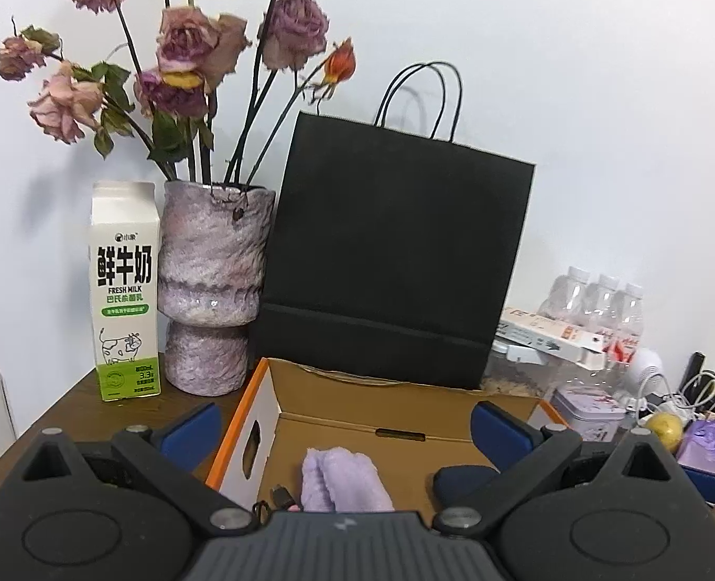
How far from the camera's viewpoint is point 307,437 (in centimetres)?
39.1

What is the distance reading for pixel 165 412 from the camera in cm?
37.2

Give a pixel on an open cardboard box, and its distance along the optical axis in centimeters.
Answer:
(265, 410), 35.7 centimeters

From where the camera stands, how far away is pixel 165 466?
0.072 m

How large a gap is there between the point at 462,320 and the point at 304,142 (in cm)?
24.6

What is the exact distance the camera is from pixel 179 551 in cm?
4.5

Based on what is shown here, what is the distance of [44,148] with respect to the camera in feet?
1.432

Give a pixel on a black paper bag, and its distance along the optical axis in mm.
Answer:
[396, 263], 395 mm

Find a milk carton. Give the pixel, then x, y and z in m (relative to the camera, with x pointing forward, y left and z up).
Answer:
(125,289), at (0.344, 0.233, 0.003)

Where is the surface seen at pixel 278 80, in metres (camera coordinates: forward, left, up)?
(0.444, 0.099, 0.271)

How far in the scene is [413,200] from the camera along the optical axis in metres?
0.382

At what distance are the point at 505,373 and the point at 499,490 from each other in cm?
41.0

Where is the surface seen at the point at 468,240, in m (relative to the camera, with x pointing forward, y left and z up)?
(0.388, -0.113, 0.051)

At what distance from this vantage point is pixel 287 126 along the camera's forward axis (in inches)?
18.06

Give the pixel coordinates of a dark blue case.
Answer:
(462,478)

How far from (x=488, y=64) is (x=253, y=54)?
310mm

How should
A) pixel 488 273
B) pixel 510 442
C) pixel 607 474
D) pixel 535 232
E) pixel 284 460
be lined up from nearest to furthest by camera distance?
pixel 607 474, pixel 510 442, pixel 284 460, pixel 488 273, pixel 535 232

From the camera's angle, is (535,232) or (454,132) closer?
(454,132)

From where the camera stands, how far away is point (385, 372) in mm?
419

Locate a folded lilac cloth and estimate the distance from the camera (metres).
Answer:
(344, 481), 0.256 metres

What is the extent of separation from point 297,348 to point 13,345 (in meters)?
0.586

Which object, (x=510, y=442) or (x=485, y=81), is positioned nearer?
(x=510, y=442)
